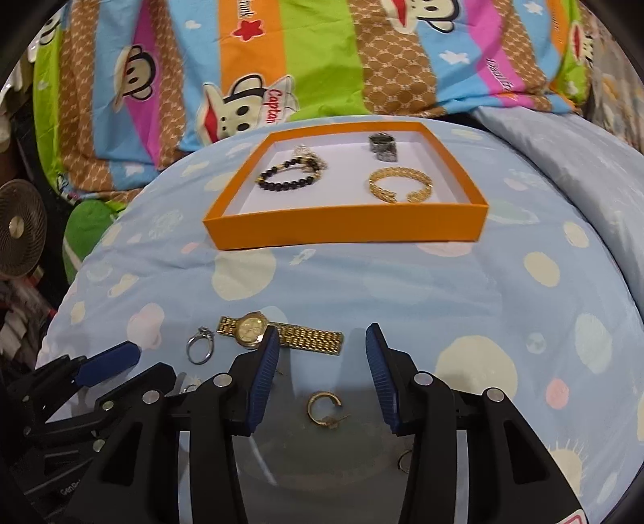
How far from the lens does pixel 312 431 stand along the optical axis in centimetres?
10.0

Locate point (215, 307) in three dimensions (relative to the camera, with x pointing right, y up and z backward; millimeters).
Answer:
(-73, -25, -158)

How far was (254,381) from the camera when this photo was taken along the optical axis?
3.09 inches

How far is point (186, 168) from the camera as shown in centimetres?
36.1

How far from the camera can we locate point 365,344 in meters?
0.126

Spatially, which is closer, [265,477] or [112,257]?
[265,477]

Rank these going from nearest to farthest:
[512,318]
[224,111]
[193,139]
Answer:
1. [512,318]
2. [224,111]
3. [193,139]

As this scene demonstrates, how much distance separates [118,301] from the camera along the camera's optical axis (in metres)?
0.179

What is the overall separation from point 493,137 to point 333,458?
1.541 ft

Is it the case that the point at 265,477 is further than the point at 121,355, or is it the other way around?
the point at 121,355

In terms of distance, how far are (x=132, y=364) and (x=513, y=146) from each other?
533 millimetres

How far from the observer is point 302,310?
146 millimetres

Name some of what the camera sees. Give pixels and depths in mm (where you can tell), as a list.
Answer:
- bead bracelet (288, 177)
- gold watch (278, 335)
- orange tray (346, 230): 165 mm
- pillow (322, 61): 351 mm
- chain bracelet (401, 184)
- quilt (403, 290): 142 mm

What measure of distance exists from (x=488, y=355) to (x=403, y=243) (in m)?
0.095

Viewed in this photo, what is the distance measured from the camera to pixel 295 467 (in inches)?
3.51

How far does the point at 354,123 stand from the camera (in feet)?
0.929

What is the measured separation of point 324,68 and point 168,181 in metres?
0.351

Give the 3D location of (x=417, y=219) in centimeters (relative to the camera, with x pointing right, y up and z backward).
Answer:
(6.1, 3.3, -15.2)
